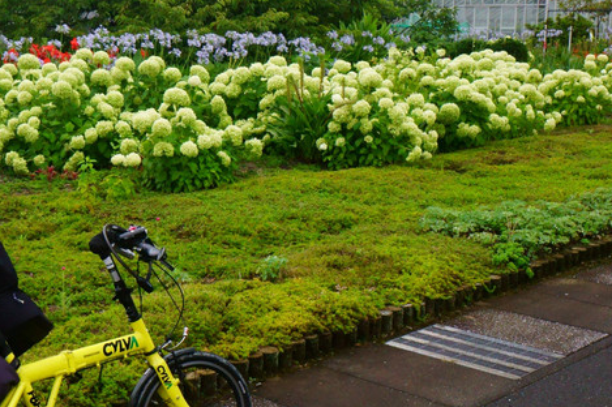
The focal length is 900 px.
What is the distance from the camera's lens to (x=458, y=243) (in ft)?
24.0

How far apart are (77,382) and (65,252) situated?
2.48m

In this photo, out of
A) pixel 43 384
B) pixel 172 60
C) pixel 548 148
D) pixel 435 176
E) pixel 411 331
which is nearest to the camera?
pixel 43 384

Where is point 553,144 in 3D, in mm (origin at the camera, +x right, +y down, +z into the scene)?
(3448, -824, 13107)

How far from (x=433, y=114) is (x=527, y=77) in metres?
3.98

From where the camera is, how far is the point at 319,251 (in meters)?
6.91

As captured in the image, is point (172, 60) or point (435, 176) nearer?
point (435, 176)

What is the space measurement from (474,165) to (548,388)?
20.4 ft

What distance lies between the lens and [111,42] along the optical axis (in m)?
14.0

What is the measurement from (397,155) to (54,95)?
419 centimetres

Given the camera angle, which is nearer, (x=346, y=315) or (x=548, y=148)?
(x=346, y=315)

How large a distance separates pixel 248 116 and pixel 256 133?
0.44 metres

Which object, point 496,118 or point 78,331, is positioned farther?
point 496,118

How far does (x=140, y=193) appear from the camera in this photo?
8.85 m

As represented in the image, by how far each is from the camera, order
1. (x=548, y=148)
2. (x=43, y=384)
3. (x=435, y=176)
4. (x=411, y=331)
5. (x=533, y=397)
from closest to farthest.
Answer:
(x=43, y=384)
(x=533, y=397)
(x=411, y=331)
(x=435, y=176)
(x=548, y=148)

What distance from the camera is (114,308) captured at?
547cm

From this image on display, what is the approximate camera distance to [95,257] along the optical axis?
21.3 ft

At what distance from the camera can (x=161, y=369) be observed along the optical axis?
3.71 metres

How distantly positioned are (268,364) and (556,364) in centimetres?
174

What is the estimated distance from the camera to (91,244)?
3556 millimetres

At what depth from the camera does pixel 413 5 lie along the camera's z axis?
101 ft

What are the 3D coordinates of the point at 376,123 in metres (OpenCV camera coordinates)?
(0.82, -0.95, 10.84)

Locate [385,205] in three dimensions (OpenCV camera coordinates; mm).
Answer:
(748, 22, 8734)
